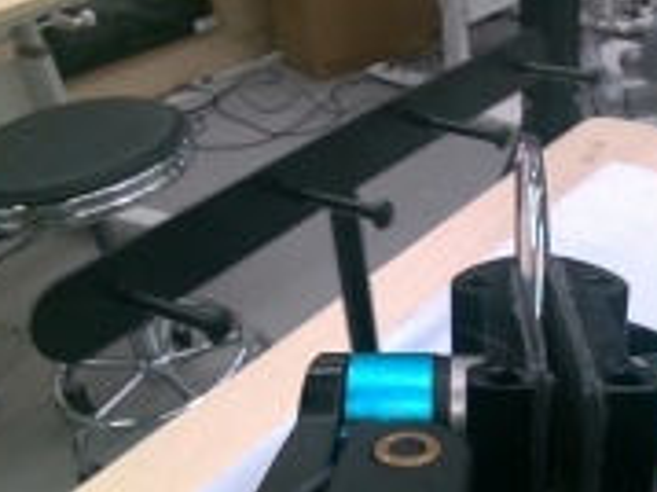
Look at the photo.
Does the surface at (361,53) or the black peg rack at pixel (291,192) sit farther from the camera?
The surface at (361,53).
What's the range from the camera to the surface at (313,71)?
2.7 metres.
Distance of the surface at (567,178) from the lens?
0.6 metres.
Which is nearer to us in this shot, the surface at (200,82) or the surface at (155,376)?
The surface at (155,376).
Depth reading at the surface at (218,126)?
2.5 metres.
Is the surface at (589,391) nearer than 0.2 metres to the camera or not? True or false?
True.
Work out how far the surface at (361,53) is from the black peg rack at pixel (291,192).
2.5 metres.
